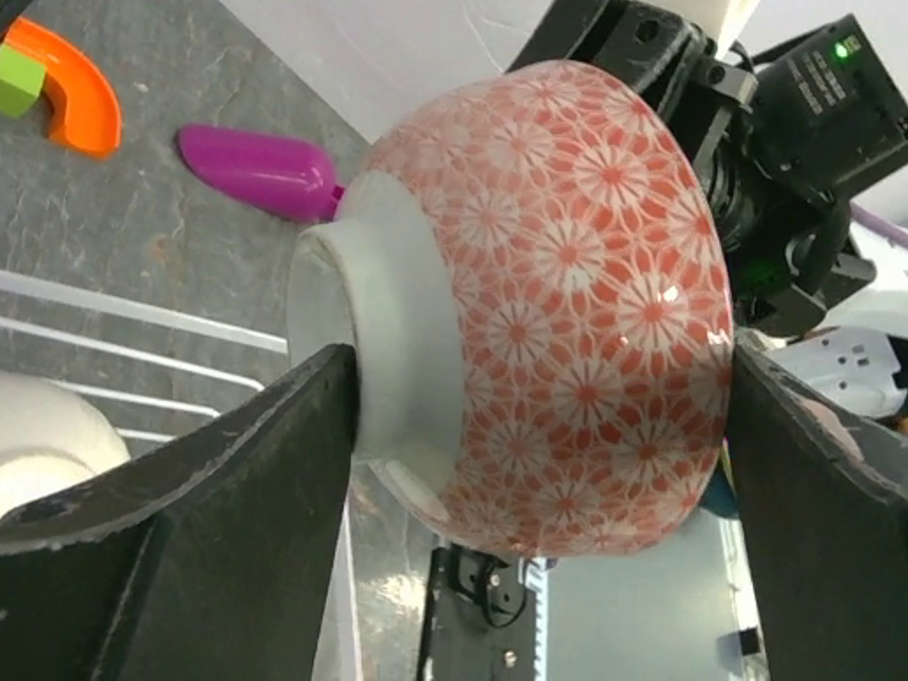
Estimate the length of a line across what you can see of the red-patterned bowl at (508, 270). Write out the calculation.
True size ≈ 9.4 cm
Edge pixels: (402, 124), (669, 532)
Apparent size = sqrt((669 - 402)^2 + (532 - 124)^2) = 488 px
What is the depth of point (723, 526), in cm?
101.9
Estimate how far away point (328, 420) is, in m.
0.11
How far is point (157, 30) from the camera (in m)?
0.55
